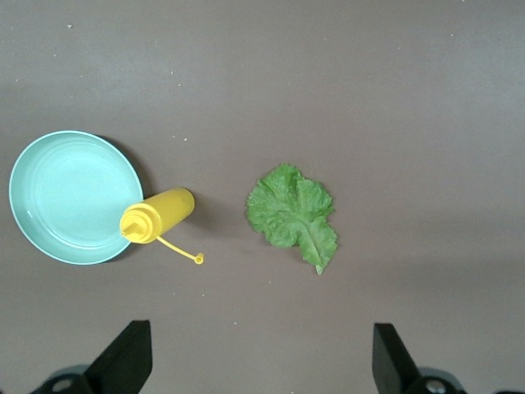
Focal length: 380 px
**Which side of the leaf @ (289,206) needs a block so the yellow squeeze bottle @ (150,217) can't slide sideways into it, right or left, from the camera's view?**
left

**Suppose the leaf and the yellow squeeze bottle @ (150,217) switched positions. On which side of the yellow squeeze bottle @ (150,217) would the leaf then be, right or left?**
left

